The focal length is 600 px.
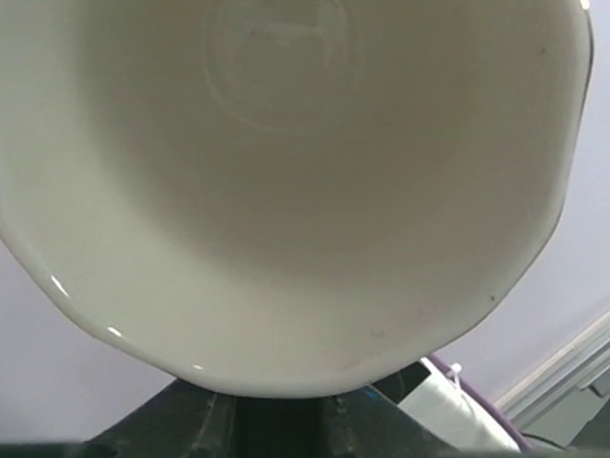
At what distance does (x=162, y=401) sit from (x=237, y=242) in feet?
0.105

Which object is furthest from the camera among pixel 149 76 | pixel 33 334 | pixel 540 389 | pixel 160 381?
pixel 540 389

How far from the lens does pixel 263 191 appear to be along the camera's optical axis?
11.5cm

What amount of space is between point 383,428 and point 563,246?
77.9cm

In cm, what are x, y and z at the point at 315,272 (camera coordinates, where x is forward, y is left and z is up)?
(10.7, -0.2, -0.8)

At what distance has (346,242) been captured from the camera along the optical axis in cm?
10.9

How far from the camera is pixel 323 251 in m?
0.109

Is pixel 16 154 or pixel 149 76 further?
pixel 149 76

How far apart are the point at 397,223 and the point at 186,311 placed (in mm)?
40

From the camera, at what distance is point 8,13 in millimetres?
86

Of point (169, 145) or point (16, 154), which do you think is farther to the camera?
point (169, 145)

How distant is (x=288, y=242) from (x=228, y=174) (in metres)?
0.018

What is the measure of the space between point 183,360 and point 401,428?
35 mm

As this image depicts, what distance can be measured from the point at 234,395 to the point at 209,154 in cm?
4.6

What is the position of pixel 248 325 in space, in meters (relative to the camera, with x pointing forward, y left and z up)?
(0.100, 0.010, -0.016)

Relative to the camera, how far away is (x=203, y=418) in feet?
0.281

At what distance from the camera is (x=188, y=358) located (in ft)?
0.305

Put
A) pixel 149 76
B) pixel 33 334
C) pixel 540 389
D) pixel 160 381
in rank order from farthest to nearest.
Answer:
pixel 540 389, pixel 160 381, pixel 33 334, pixel 149 76

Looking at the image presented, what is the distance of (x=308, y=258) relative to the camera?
109 millimetres

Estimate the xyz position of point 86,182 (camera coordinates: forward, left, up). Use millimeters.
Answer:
(99, 36, 8)

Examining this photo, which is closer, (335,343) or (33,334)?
(335,343)

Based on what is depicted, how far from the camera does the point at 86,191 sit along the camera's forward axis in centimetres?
9.8

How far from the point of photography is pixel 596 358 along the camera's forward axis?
31.63 inches
